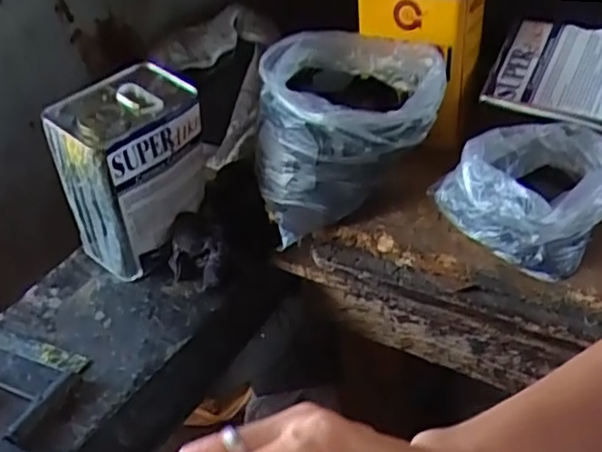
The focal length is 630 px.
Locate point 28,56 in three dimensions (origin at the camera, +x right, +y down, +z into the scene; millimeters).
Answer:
(-486, -302, 1157)

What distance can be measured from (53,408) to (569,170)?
26.86 inches

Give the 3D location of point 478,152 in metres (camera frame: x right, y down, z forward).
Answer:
(0.211, -0.088, 0.736)

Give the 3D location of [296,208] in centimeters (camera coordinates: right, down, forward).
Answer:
(-0.5, -2.2, 79.8)

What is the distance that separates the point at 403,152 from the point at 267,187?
0.182 m

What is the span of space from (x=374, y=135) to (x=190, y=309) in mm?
328

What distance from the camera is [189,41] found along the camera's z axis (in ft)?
4.178

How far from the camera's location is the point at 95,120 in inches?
28.89

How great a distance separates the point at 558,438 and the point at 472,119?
693 millimetres

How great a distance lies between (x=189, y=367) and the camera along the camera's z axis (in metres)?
0.791

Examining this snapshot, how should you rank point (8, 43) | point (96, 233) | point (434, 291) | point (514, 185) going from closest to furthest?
1. point (514, 185)
2. point (434, 291)
3. point (96, 233)
4. point (8, 43)

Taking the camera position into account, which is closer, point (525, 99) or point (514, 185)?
point (514, 185)

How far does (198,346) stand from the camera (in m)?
0.801

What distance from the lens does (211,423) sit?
119.9 cm

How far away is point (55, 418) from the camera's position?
704mm

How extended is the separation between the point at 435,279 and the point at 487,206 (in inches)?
4.36

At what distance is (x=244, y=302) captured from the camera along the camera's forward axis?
34.92 inches

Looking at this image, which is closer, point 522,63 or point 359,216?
point 359,216

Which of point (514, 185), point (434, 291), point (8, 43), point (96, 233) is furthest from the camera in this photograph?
point (8, 43)

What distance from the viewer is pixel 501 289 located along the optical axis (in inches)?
28.22

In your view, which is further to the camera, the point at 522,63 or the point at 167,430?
the point at 522,63

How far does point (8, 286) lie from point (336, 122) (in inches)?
30.44

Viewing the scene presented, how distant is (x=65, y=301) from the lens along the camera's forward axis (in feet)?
2.769
